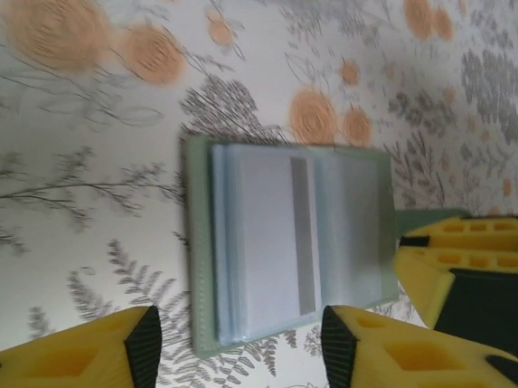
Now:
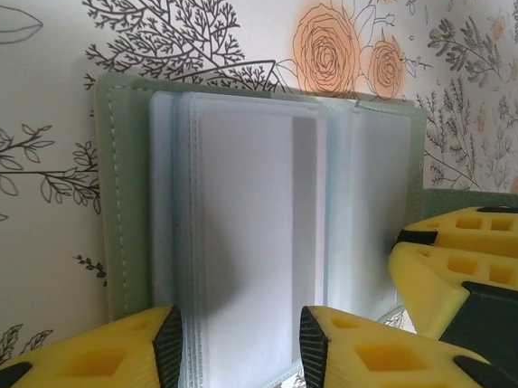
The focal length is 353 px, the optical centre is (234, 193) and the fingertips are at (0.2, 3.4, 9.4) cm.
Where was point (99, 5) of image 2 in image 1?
[187, 104]
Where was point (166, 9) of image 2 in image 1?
[219, 103]
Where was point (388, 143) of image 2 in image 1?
[360, 175]
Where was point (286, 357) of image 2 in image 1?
[296, 312]
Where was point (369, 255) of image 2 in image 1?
[352, 255]
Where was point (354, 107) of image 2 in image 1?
[333, 152]
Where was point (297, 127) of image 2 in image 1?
[294, 164]
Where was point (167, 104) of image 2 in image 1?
[220, 150]
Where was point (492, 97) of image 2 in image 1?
[452, 144]
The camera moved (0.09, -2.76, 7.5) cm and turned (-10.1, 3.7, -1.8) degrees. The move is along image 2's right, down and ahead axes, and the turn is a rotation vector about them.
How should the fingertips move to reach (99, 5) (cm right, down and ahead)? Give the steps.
Same point in image 1: (187, 104)
Lens distortion: small
With the camera's turn undone = (187, 104) rotated by (10.1, -3.7, 1.8) degrees = (164, 31)
Shift in x = 164 − 99 = 65 px
Pixels from centre = 164 − 234 = -70 px
Depth = (focal length × move right − pixels from centre × move ahead) ÷ shift = (353 × 0.09 − (-70) × 7.5) ÷ 65 = (31.77 − (-525)) ÷ 65 = 556.77 ÷ 65 = 8.6 cm
Right of the camera = (x − centre x) × depth ÷ focal length = (99 − 234) × 8.6 ÷ 353 = -3.3 cm
Down from the camera = (y − centre y) × depth ÷ focal length = (5 − 193) × 8.6 ÷ 353 = -4.6 cm
From the fingertips = (right, down, depth) − fingertips = (-3.3, -4.6, 8.6) − (0.2, 3.4, 9.4) = (-3.5, -8.0, -0.8) cm
Is that point where the fingertips would close? no
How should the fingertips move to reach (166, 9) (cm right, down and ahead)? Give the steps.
Same point in image 1: (219, 103)
Lens distortion: small
With the camera's turn undone = (219, 103) rotated by (10.1, -3.7, 1.8) degrees = (198, 31)
Shift in x = 198 − 166 = 32 px
Pixels from centre = 198 − 234 = -36 px
Depth = (focal length × move right − pixels from centre × move ahead) ÷ shift = (353 × 0.09 − (-36) × 7.5) ÷ 32 = (31.77 − (-270)) ÷ 32 = 301.77 ÷ 32 = 9.4 cm
Right of the camera = (x − centre x) × depth ÷ focal length = (166 − 234) × 9.4 ÷ 353 = -1.8 cm
Down from the camera = (y − centre y) × depth ÷ focal length = (9 − 193) × 9.4 ÷ 353 = -4.9 cm
From the fingertips = (right, down, depth) − fingertips = (-1.8, -4.9, 9.4) − (0.2, 3.4, 9.4) = (-2.0, -8.3, 0.0) cm
Is that point where the fingertips would close? no
